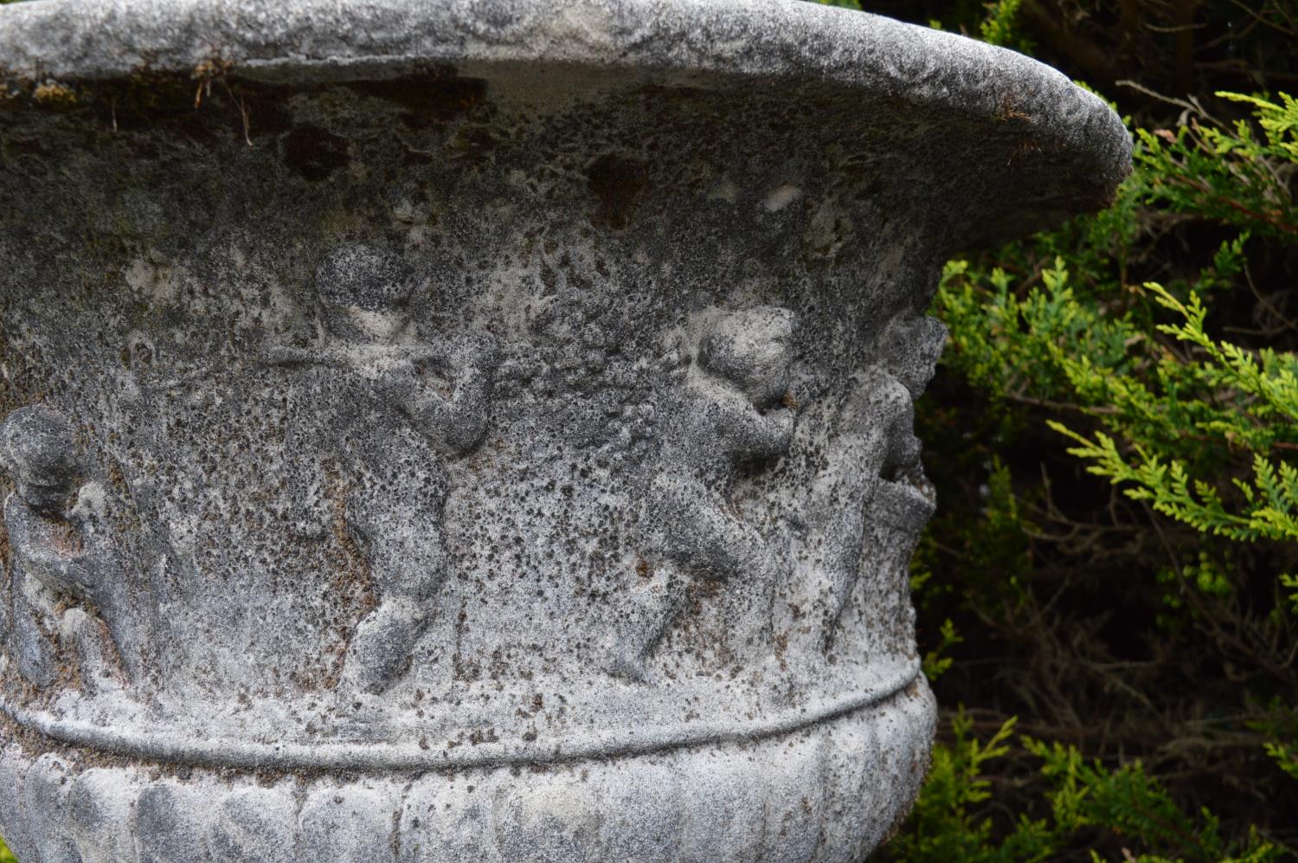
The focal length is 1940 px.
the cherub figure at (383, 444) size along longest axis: 0.200 m.
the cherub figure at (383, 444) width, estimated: 0.088 m.
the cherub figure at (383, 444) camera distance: 0.896 m.
